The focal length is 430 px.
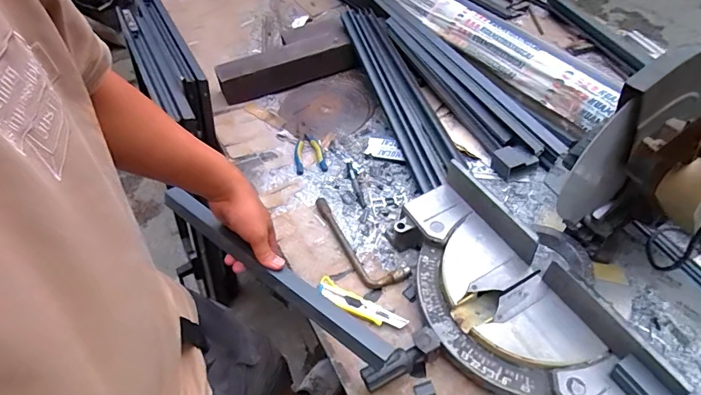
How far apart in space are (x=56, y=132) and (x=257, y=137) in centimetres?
82.9

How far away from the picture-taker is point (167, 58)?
1.015m

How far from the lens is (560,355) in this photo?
24.40 inches

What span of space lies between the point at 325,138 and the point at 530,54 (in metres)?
0.531

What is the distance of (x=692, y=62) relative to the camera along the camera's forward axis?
17.62 inches

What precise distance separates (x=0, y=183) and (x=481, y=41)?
1094 millimetres

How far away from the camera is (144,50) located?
101.7 cm

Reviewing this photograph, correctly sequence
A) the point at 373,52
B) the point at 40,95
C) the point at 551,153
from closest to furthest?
the point at 40,95
the point at 551,153
the point at 373,52

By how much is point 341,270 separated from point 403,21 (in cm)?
77.7

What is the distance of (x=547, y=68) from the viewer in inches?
39.11

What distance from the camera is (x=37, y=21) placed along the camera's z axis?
10.78 inches

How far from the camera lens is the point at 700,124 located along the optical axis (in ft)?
1.321

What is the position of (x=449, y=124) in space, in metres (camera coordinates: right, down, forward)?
(0.240, -0.178, 1.036)

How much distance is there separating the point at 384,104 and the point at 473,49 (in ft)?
0.898

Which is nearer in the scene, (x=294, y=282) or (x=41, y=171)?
(x=41, y=171)

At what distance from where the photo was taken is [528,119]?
984mm

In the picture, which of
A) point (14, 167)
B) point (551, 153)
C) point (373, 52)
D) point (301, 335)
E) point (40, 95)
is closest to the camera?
point (14, 167)

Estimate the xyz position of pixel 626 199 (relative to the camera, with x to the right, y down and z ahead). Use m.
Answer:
(0.418, 0.004, 0.646)

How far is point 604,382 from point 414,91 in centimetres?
74.5

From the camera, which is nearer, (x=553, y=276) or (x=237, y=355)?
(x=553, y=276)

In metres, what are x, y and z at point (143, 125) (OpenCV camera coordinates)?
(-0.260, -0.090, 0.536)

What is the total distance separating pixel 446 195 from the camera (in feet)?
2.707

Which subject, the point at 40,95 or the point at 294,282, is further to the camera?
the point at 294,282
